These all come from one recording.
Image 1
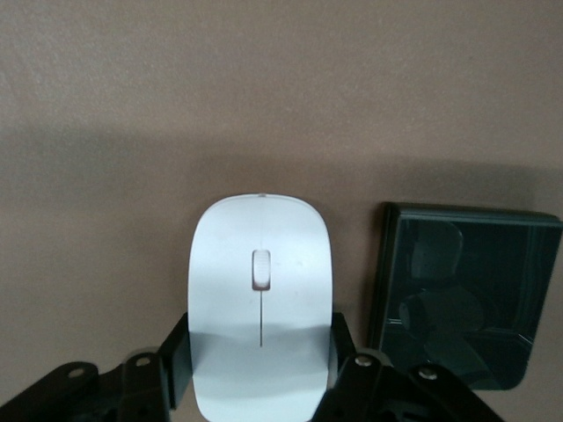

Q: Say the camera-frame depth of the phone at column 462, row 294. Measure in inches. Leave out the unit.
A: 5.6
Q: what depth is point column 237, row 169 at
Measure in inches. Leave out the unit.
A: 5.5
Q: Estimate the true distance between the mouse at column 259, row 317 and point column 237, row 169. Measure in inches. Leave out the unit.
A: 2.4
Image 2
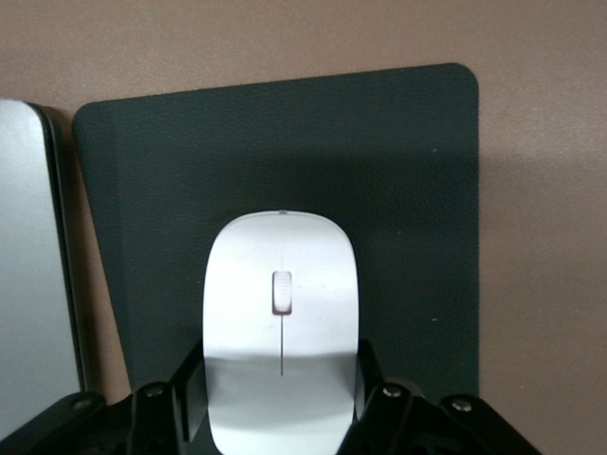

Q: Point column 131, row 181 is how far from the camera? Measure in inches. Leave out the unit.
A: 6.0
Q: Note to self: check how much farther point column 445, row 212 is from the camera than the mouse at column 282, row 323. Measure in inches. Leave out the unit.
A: 0.9
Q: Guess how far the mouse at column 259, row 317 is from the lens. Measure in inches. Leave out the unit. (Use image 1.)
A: 5.3
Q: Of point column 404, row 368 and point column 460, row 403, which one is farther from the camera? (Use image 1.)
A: point column 404, row 368
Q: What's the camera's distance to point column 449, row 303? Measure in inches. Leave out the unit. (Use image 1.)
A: 5.6
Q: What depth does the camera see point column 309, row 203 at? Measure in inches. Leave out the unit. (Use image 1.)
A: 5.7
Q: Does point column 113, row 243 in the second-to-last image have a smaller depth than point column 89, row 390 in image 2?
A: Yes.
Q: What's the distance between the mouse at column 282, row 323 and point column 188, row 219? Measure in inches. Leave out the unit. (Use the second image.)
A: 2.4
